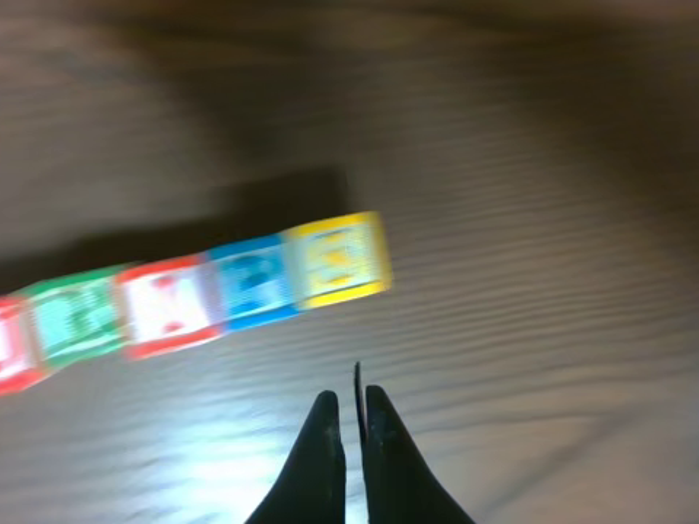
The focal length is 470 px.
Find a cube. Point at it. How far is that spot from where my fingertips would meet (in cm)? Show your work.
Where the fingertips would meet: pixel (339, 433), depth ≈ 9.5 cm
Cube: pixel (252, 268), depth ≈ 16.6 cm
Forward = object depth − fingertip depth = 16.6 − 9.5 = 7.1 cm
Right of the fingertips ≈ -3.1 cm
Down from the fingertips ≈ -3.2 cm
Total distance = √(forward² + right² + down²) = √(7.1² + (-3.1)² + (-3.2)²) = 8.4 cm
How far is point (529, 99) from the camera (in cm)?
21.2
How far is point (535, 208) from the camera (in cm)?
21.5
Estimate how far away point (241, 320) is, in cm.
16.6
